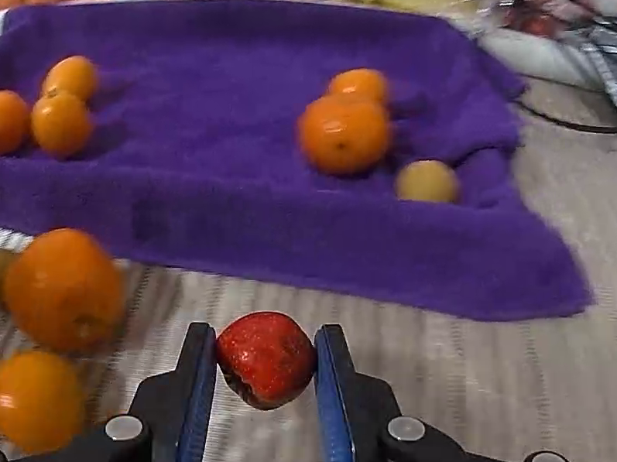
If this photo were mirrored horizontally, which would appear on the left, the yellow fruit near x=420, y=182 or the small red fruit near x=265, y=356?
the yellow fruit
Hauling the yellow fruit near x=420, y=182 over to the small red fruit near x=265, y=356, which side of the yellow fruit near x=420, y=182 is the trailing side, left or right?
right
